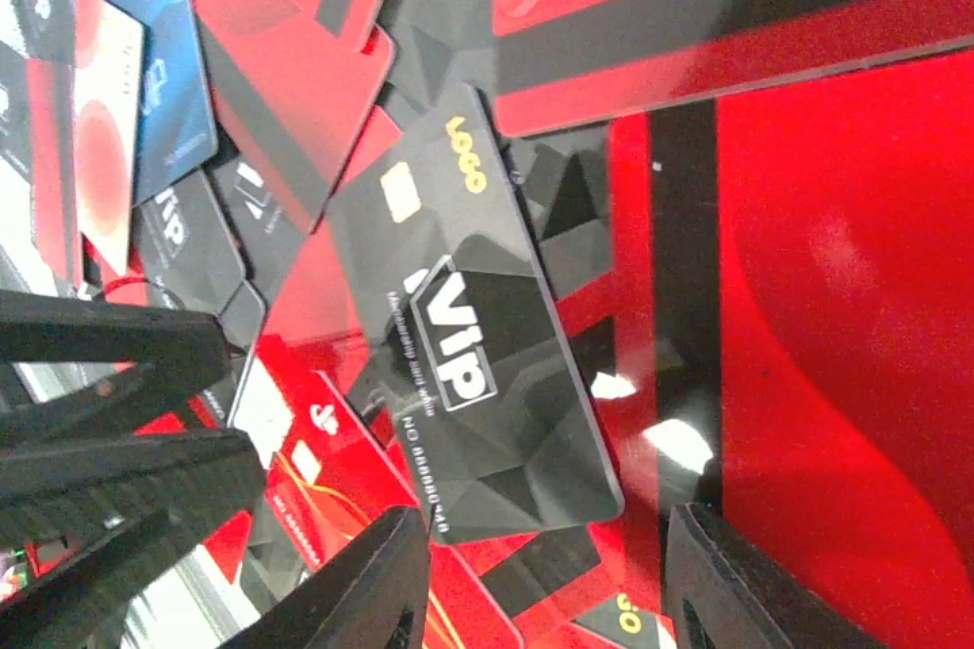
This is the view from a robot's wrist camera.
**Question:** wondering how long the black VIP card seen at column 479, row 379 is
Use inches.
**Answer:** Roughly 3.3 inches

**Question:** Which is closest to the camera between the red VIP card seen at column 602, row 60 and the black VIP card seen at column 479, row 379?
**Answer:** The red VIP card

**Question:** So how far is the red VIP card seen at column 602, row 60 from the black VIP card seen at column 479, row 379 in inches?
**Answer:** Roughly 2.5 inches

